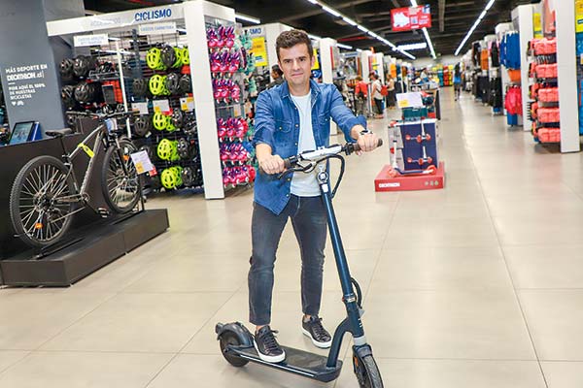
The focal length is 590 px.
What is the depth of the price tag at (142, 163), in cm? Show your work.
Edges: (139, 151), (148, 172)
True size ≈ 23.2 cm
Apparent size = sqrt((148 - 139)^2 + (172 - 151)^2) = 23 px
Depth = focal length * true size / apparent size = 590 * 23.2 / 23 = 595.1 cm
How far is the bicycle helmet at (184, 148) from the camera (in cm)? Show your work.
Edges: (183, 137), (183, 158)
True size ≈ 28.6 cm
Apparent size = 158 - 137 = 21 px
Depth = focal length * true size / apparent size = 590 * 28.6 / 21 = 803.5 cm
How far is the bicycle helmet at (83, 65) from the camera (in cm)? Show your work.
Edges: (82, 55), (82, 77)
True size ≈ 31.1 cm
Apparent size = 77 - 55 = 22 px
Depth = focal length * true size / apparent size = 590 * 31.1 / 22 = 834.0 cm
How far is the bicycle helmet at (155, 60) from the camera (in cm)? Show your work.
Edges: (155, 47), (155, 70)
True size ≈ 30.4 cm
Apparent size = 70 - 47 = 23 px
Depth = focal length * true size / apparent size = 590 * 30.4 / 23 = 779.8 cm
